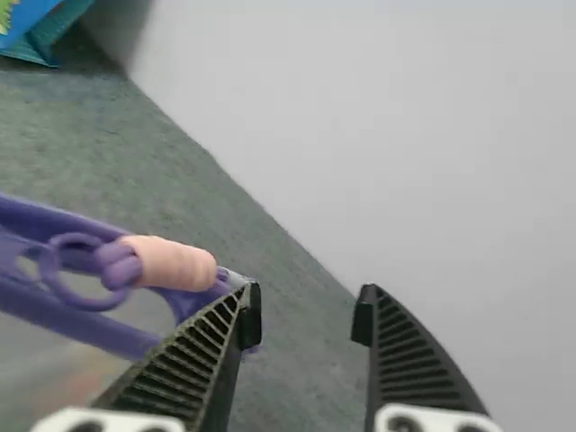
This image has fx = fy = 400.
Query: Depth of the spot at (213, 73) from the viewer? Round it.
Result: Approximately 51 cm
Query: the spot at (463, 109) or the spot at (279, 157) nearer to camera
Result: The spot at (463, 109)
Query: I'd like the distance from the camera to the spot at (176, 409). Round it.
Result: Approximately 7 cm
